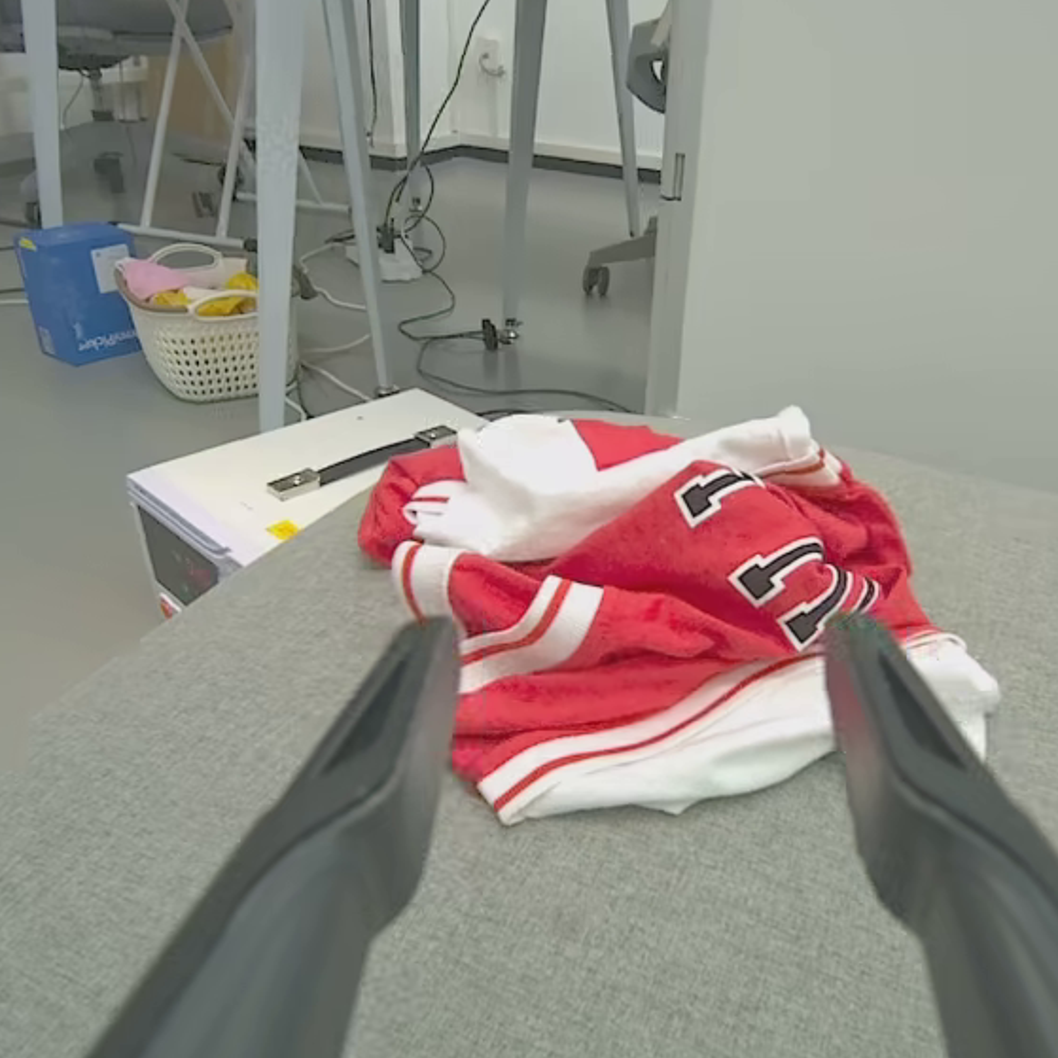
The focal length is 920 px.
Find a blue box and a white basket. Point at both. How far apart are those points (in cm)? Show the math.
Blue box: at (69, 252), depth ≈ 141.2 cm
White basket: at (195, 347), depth ≈ 133.7 cm
Offset in the image plane ≈ 29.0 cm
Depth offset = 141.2 − 133.7 = 7.5 cm
Total distance = √(offset in the image plane² + depth offset²) = √(29.0² + 7.5²) = 30.0 cm
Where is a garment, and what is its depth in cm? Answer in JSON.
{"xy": [642, 561], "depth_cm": 28.8}
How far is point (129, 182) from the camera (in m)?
2.34
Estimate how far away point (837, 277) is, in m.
0.68
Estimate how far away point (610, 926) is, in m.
0.24
